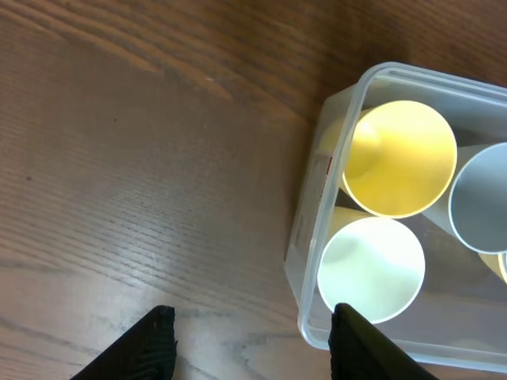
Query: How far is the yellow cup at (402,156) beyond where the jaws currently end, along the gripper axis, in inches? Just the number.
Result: 7.4
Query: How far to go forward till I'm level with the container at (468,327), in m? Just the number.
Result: 0.196
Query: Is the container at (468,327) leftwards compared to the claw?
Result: No
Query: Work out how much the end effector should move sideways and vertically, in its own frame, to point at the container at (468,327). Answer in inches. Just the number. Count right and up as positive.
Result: (9.1, -8.1)
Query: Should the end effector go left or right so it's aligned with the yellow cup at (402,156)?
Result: right
